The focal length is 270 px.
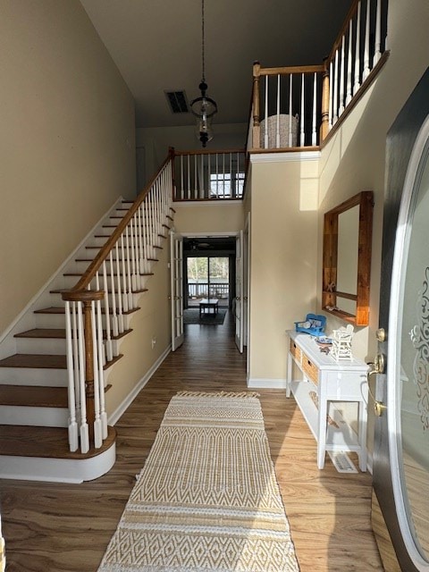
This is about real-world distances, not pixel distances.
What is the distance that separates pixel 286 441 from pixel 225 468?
1.94 feet

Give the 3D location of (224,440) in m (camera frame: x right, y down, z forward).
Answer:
(0.08, 1.25, 2.21)

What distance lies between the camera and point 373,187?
1880mm

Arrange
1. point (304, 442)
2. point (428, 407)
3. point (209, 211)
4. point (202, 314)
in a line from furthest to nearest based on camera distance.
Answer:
1. point (202, 314)
2. point (209, 211)
3. point (304, 442)
4. point (428, 407)

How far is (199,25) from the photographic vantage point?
13.0ft

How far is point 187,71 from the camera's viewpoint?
4789 mm

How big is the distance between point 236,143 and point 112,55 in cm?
320

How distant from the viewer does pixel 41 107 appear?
2.98 meters

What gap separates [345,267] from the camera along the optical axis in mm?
2312

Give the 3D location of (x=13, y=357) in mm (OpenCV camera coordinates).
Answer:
(-1823, 645, 2471)

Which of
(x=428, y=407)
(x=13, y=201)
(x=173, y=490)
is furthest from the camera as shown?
(x=13, y=201)

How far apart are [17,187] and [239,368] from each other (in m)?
3.32

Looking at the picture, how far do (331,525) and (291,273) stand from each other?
214 cm

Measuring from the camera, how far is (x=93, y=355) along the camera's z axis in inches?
73.3

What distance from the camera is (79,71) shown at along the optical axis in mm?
3674

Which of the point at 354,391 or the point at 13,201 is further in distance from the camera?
the point at 13,201

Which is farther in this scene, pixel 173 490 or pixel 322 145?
pixel 322 145

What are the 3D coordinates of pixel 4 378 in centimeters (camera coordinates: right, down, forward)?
(-176, 78, 228)

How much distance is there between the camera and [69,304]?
184 centimetres

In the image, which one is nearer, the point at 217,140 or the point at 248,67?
the point at 248,67

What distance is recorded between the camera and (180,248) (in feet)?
16.0

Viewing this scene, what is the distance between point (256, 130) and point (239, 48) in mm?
2532

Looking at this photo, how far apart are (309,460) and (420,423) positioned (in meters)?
1.24
